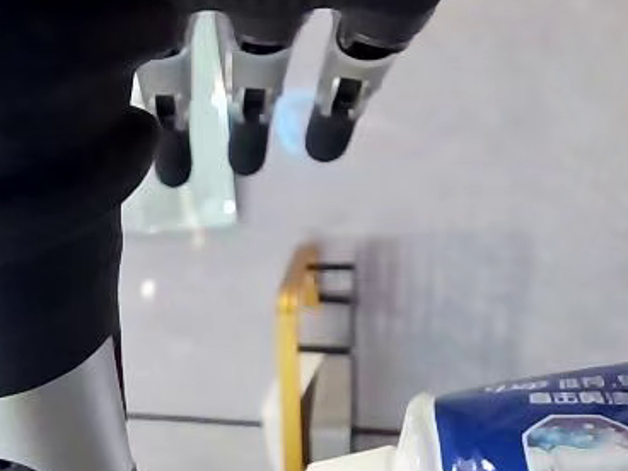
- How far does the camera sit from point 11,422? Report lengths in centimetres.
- 6.5cm.
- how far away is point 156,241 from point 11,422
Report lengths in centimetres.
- Straight line: 43.7cm.
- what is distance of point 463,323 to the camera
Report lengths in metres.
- Roughly 0.474m from the viewpoint.
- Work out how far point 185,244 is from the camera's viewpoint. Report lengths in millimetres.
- Around 484mm.
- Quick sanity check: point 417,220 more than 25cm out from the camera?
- yes
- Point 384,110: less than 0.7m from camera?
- yes
